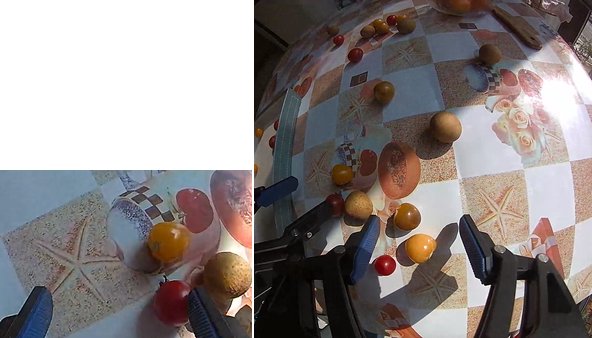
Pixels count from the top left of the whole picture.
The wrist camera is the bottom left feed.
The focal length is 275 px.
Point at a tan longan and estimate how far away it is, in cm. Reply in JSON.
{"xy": [228, 274], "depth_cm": 12.3}
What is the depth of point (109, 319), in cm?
13.9
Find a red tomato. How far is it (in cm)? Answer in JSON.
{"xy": [171, 302], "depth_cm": 12.6}
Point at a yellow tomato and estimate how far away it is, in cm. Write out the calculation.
Position in the image: (168, 240)
Edge pixels: (156, 259), (178, 223)
Size in the image = √((178 - 156)² + (259 - 223)²) = 42 px
Real size ≈ 2.1 cm
Distance = focal length · real size / size in the image = 275 · 2.1 / 42 = 13.8 cm
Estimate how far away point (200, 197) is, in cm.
15.7
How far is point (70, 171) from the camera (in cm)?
15.8
